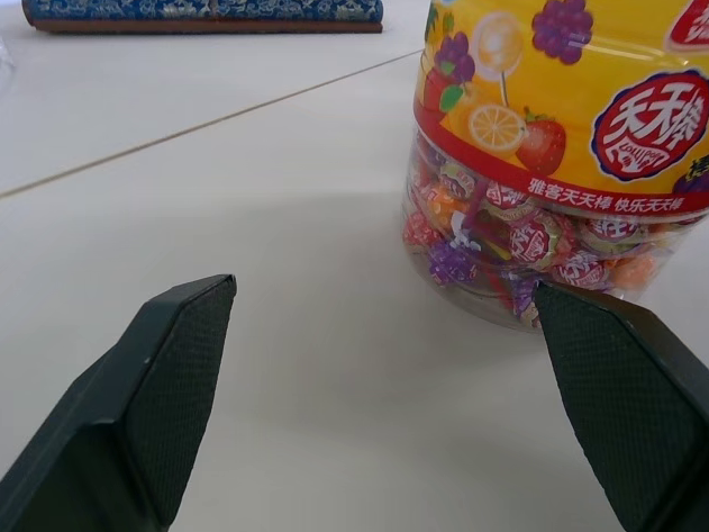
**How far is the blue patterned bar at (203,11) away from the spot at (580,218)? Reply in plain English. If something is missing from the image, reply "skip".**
Roughly 346 millimetres in a straight line.

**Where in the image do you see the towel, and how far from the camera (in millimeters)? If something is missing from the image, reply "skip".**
skip

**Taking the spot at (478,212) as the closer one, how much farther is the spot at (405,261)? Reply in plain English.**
Just about 42 millimetres.

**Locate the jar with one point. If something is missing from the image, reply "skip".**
(557,163)

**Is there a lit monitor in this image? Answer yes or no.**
No.

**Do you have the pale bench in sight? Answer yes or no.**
Yes.

